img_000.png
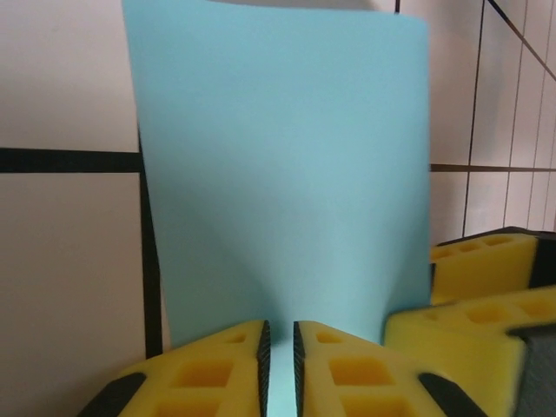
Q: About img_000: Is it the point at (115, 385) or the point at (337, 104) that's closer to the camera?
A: the point at (115, 385)
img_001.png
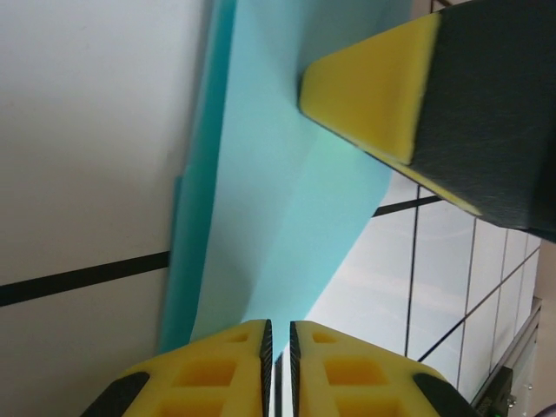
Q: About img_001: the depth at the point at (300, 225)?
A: 0.117 m
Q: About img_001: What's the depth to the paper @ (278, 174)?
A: 0.106 m
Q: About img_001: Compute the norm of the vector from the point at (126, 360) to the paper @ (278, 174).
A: 0.064 m
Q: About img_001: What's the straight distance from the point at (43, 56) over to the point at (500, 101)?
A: 0.094 m
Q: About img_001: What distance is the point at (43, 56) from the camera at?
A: 0.062 m
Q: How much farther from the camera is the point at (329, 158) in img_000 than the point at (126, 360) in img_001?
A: 0.031 m
